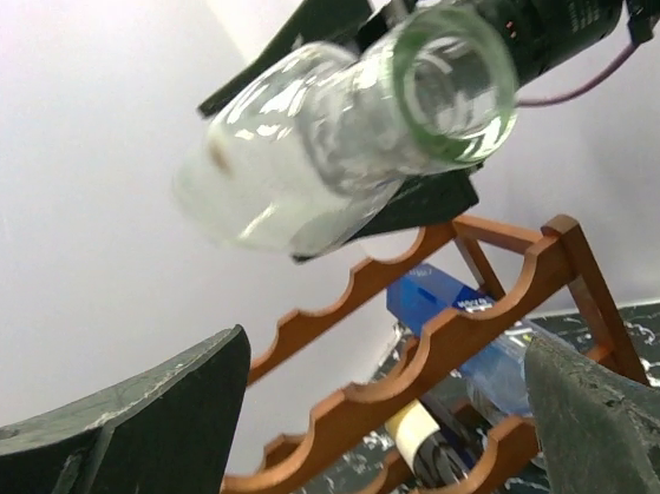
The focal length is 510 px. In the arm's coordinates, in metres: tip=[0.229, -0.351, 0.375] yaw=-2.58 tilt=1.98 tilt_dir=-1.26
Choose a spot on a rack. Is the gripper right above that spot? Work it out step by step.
Rack: at (360, 406)
Spot straight below the gripper: below the picture
Gap right in the picture ≈ -0.082 m
Gap up in the picture ≈ 0.151 m
Picture right, in the arm's axes = (cos(yaw), sin(yaw)) = (cos(-2.58), sin(-2.58)) = (-0.846, -0.533)
Picture up, in the arm's axes = (-sin(yaw), cos(yaw)) = (0.533, -0.846)
Move = gap right * picture right + gap up * picture up = -0.082 * (-0.846, -0.533) + 0.151 * (0.533, -0.846) = (0.150, -0.084) m
New position = tip + move = (0.229, -0.351) + (0.150, -0.084) = (0.379, -0.435) m
Distance to move = sqrt(0.150^2 + (-0.084)^2) = 0.172 m
Lined up (within 0.02 m)? 0.172 >= 0.02, so no
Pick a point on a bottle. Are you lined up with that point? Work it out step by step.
Bottle: at (439, 456)
Spot straight below the gripper: below the picture
Gap right in the picture ≈ -0.099 m
Gap up in the picture ≈ 0.277 m
Picture right, in the arm's axes = (cos(yaw), sin(yaw)) = (cos(-2.58), sin(-2.58)) = (-0.846, -0.533)
Picture up, in the arm's axes = (-sin(yaw), cos(yaw)) = (0.533, -0.846)
Move = gap right * picture right + gap up * picture up = -0.099 * (-0.846, -0.533) + 0.277 * (0.533, -0.846) = (0.231, -0.182) m
New position = tip + move = (0.229, -0.351) + (0.231, -0.182) = (0.460, -0.533) m
Distance to move = sqrt(0.231^2 + (-0.182)^2) = 0.294 m
Lined up (within 0.02 m)? 0.294 >= 0.02, so no
